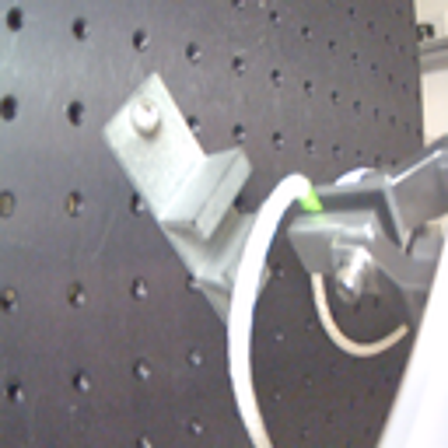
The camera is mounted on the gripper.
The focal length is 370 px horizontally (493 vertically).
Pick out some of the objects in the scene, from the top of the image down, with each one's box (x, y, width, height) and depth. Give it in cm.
silver metal bracket: [105, 74, 147, 248]; 13.2 cm
metal screw: [130, 98, 31, 38]; 12.8 cm

